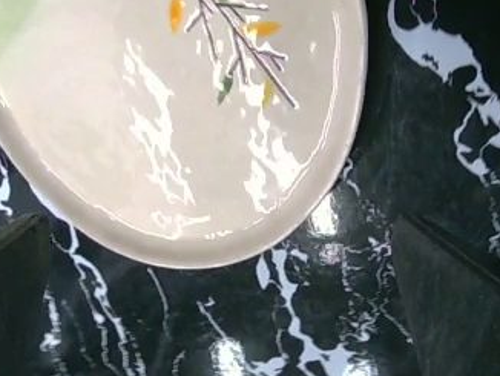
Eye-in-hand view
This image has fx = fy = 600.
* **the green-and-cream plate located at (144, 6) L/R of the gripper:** Left.
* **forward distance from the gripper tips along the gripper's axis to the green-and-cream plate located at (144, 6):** 0.120 metres.
